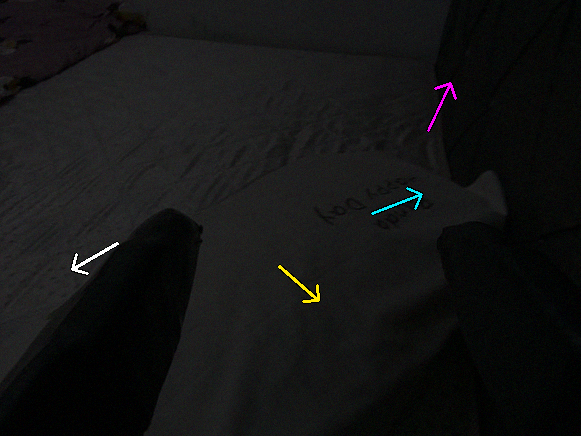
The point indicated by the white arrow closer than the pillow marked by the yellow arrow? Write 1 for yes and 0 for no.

0

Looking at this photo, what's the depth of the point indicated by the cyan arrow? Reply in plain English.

41.6 centimetres.

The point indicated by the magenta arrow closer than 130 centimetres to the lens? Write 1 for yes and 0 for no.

1

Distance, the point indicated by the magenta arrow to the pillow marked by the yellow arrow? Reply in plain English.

approx 70.0 centimetres

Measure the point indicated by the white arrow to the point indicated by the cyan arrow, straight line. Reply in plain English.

It's about 48.5 centimetres.

